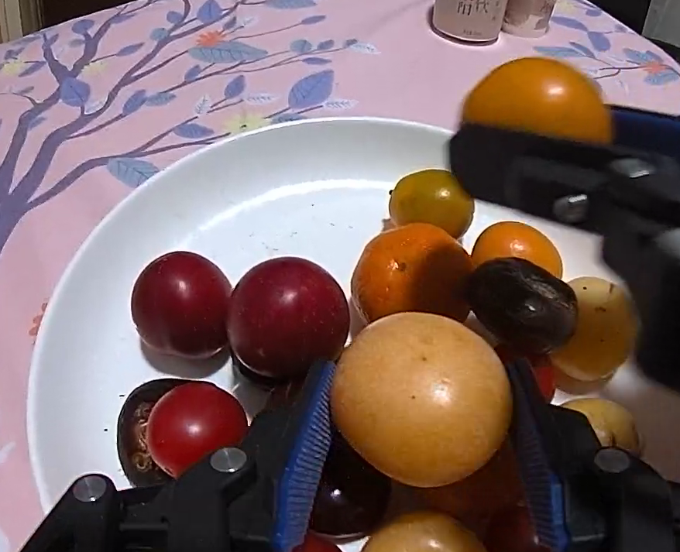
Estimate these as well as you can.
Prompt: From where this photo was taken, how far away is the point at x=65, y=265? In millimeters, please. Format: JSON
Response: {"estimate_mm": 219}

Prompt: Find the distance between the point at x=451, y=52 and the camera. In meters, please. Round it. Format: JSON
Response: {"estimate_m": 0.37}

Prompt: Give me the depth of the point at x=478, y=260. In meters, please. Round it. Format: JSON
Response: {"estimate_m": 0.19}

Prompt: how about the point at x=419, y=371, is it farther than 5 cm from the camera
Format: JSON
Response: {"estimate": true}

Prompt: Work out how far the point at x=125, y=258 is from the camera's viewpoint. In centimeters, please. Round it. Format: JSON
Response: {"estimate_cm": 19}

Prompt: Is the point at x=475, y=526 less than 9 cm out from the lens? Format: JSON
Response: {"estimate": false}

